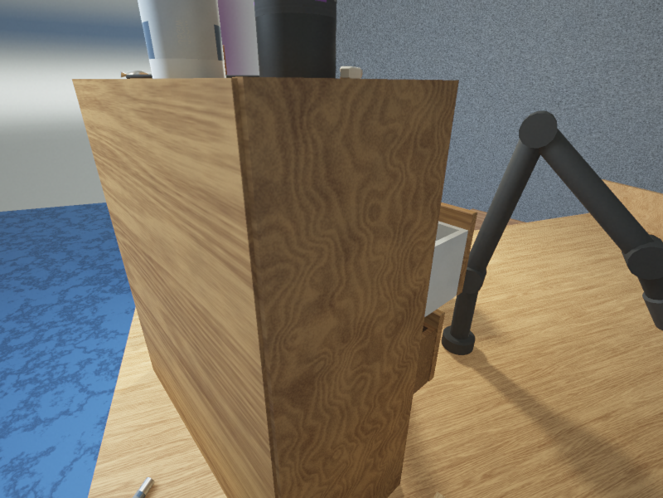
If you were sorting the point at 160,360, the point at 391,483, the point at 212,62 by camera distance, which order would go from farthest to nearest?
the point at 160,360 > the point at 391,483 > the point at 212,62

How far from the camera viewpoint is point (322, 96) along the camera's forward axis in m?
0.21

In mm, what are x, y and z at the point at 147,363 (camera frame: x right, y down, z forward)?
(-396, 247, 754)

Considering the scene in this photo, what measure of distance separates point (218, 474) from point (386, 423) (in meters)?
0.27

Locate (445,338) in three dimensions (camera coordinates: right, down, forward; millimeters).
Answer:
(256, 200, 790)

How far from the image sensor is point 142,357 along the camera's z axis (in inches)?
30.39

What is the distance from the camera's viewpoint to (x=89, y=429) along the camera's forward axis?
1.61 metres

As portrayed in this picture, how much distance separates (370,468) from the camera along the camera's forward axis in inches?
17.26

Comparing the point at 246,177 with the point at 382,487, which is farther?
the point at 382,487

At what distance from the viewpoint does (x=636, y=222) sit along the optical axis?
0.54 m

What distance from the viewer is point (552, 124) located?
0.55 metres

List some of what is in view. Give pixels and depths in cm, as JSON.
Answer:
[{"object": "plug", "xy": [350, 72], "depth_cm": 28.2}, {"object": "battery", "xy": [144, 488], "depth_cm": 51.1}]

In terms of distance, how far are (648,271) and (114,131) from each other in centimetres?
75.4

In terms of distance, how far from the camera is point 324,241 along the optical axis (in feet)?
0.82

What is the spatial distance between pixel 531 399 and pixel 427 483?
0.940 feet

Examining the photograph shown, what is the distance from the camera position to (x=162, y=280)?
429 millimetres

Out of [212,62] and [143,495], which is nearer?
[212,62]

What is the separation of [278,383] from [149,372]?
1.955 ft
